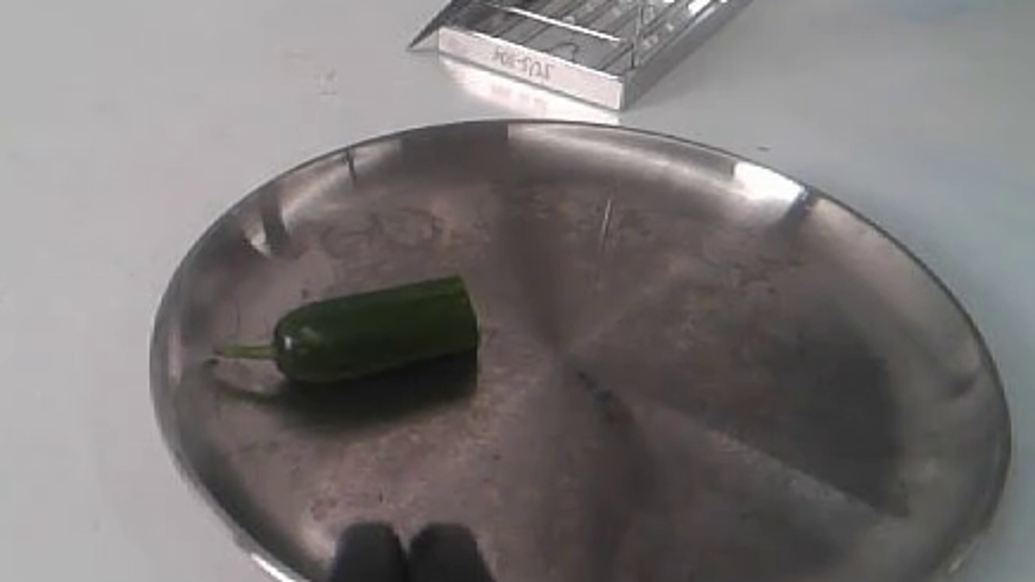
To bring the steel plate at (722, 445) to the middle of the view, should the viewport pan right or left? right
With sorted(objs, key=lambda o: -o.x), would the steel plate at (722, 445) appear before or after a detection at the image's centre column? before
